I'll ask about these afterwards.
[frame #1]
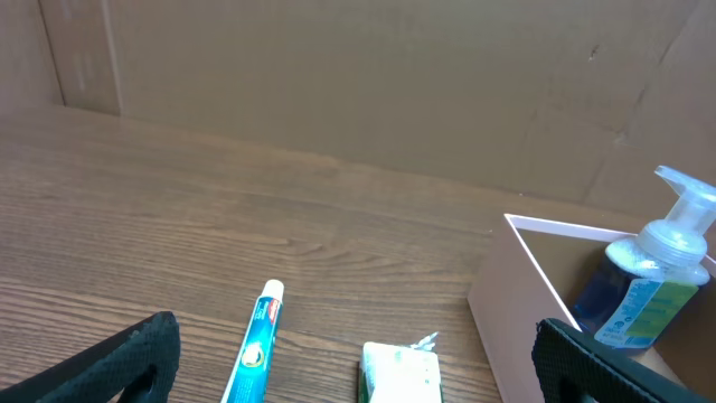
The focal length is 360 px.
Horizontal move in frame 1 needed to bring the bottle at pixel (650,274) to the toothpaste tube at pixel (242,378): left.
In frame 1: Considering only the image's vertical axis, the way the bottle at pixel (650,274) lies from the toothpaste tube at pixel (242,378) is up.
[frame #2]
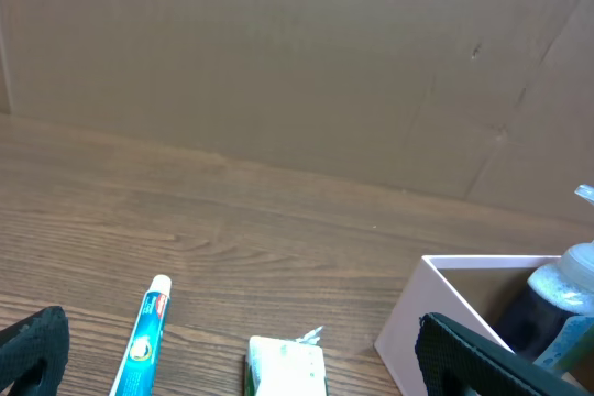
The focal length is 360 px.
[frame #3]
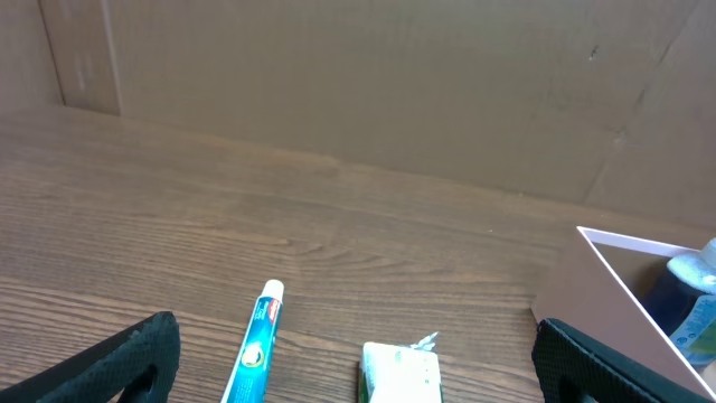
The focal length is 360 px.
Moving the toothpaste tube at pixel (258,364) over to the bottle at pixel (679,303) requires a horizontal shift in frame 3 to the right.
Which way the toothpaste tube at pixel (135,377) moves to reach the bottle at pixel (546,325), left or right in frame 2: right.
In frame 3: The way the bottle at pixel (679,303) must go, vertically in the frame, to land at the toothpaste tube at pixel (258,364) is down.
